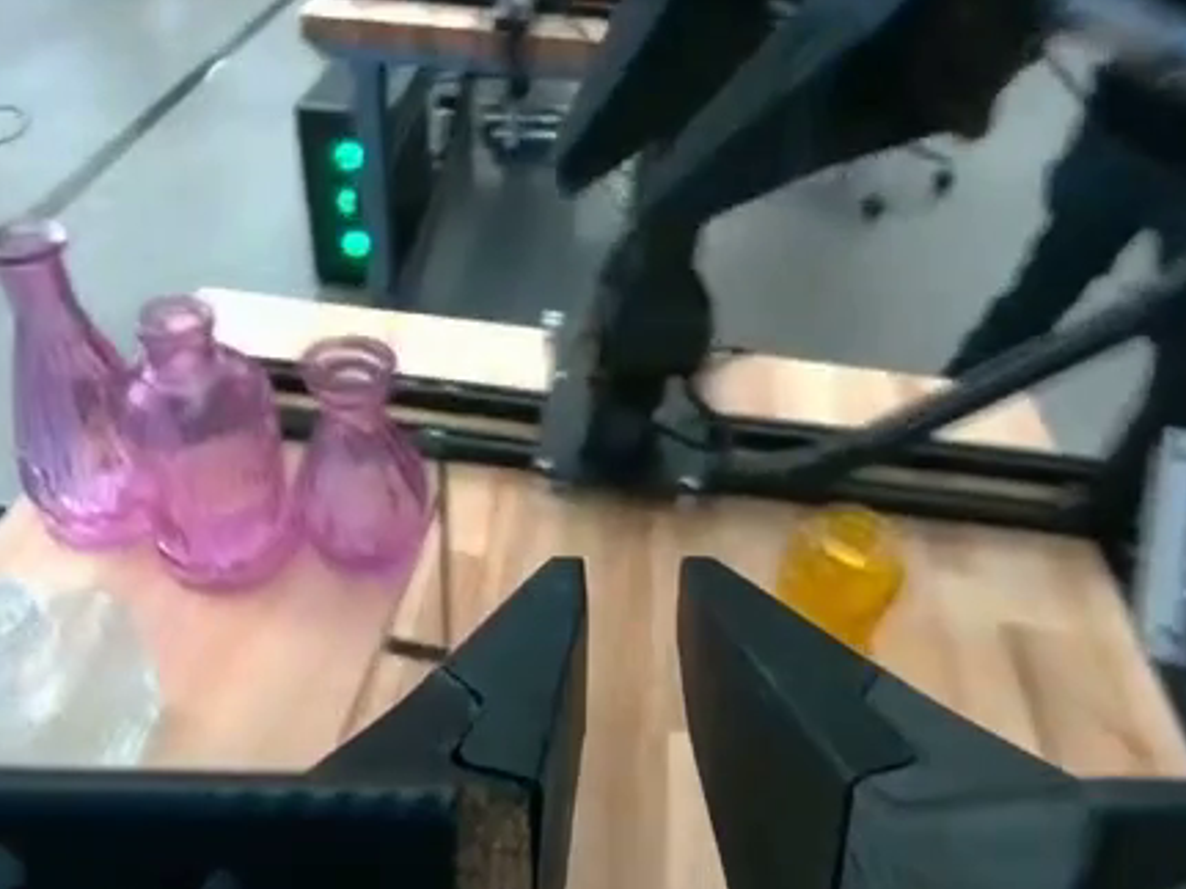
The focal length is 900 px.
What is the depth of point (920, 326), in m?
2.400
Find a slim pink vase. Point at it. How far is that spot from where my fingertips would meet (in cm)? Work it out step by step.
Where the fingertips would meet: pixel (644, 598), depth ≈ 11.0 cm
Slim pink vase: pixel (364, 494), depth ≈ 38.2 cm
Forward = object depth - fingertip depth = 38.2 - 11.0 = 27.2 cm
Right of the fingertips ≈ -9.4 cm
Down from the fingertips ≈ 0.3 cm
Straight-line distance = √(forward² + right² + down²) = √(27.2² + (-9.4)² + 0.3²) = 28.8 cm
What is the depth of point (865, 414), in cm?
75.6
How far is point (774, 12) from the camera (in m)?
0.206
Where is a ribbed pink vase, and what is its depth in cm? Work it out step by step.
Pixel: (70, 370)
Edge pixels: (34, 220), (97, 547)
Span in the image = √((97 - 34)² + (547 - 220)²) = 333 px
True span ≈ 14.8 cm
Distance = focal length · true span / span in the image = 900 · 14.8 / 333 = 40.0 cm
